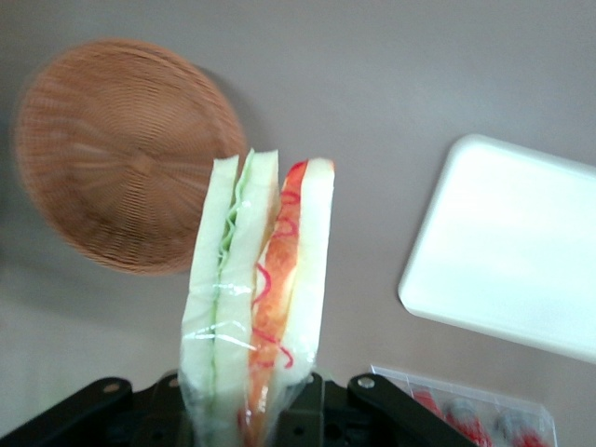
Depth of the tray at 511,243 from the viewer?
=> ~515 millimeters
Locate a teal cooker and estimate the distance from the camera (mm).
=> I can't find the teal cooker in this picture.
Give the pixel coordinates of the basket.
=> 122,154
Point to a sandwich.
=> 256,298
